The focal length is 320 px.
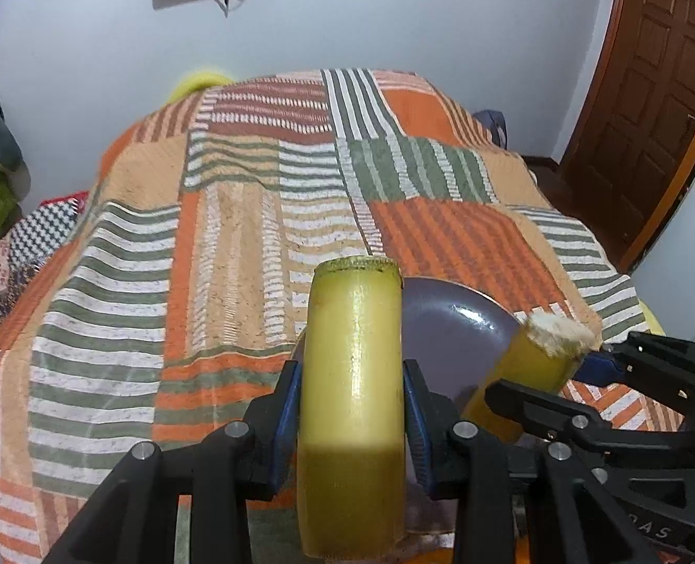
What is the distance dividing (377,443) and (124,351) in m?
0.223

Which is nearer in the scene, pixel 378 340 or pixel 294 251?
pixel 378 340

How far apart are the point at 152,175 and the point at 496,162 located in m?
0.491

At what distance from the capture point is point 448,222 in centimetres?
33.6

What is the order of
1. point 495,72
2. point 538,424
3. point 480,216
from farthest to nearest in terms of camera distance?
point 495,72 → point 480,216 → point 538,424

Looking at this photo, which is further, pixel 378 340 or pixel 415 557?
pixel 415 557

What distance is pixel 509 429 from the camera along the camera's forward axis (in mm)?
128

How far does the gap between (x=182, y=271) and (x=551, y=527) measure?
0.301 metres

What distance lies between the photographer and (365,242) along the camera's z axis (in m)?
0.304

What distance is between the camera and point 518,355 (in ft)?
0.397

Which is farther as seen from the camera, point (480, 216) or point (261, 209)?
point (480, 216)

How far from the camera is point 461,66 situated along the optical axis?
117.1 centimetres

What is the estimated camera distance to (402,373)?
0.105 meters

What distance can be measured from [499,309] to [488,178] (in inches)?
10.34

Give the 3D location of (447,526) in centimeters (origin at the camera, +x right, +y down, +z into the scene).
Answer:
(5.6, 13.8, 13.5)

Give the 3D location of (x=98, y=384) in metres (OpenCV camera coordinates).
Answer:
(-0.192, 0.077, 0.182)

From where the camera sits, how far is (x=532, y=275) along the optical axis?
288 mm

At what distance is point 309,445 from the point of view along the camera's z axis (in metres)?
0.090

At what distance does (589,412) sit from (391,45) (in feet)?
4.547

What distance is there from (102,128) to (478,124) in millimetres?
1286

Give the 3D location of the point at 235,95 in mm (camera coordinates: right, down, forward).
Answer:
(-174, -290, 414)

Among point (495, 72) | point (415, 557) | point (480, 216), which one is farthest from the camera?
point (495, 72)

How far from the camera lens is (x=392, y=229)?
32.1 cm
